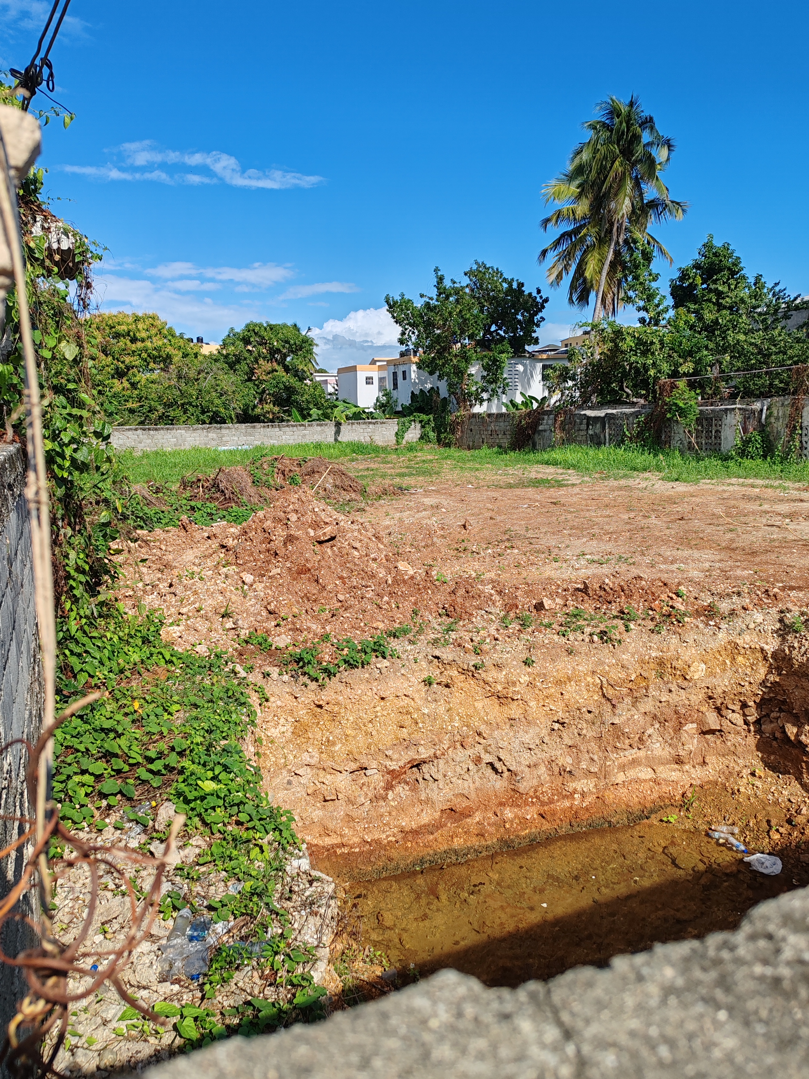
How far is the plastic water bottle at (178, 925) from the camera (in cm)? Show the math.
Endpoints: (185, 908), (169, 942)
Physical size ≈ 20.1 cm
Apparent size = √((185 − 169)² + (942 − 908)²) = 38 px
Focal length ≈ 680 px
Depth = focal length × physical size / apparent size = 680 × 20.1 / 38 = 359.7 cm
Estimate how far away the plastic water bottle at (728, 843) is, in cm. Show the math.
Endpoints: (707, 832), (748, 853)
Physical size ≈ 36.5 cm
Apparent size = √((748 − 707)² + (853 − 832)²) = 46 px
Depth = focal length × physical size / apparent size = 680 × 36.5 / 46 = 539.6 cm
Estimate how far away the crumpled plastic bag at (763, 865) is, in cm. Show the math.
Endpoints: (743, 860), (782, 867)
Physical size ≈ 29.7 cm
Apparent size = √((782 − 743)² + (867 − 860)²) = 40 px
Depth = focal length × physical size / apparent size = 680 × 29.7 / 40 = 504.9 cm
